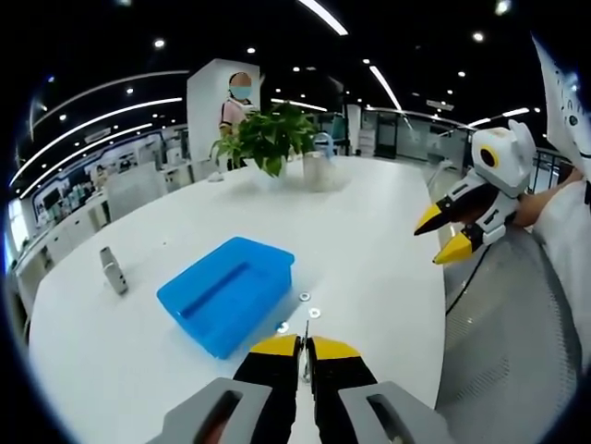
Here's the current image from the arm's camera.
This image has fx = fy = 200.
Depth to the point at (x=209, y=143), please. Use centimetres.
Maybe 290.2cm.

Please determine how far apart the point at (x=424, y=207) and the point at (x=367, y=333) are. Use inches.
20.7in

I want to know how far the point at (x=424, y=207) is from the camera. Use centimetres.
56.2cm or so.

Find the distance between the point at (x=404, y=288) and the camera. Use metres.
Somewhere near 0.273m.

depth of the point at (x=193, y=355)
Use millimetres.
About 181mm.

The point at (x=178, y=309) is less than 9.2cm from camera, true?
no

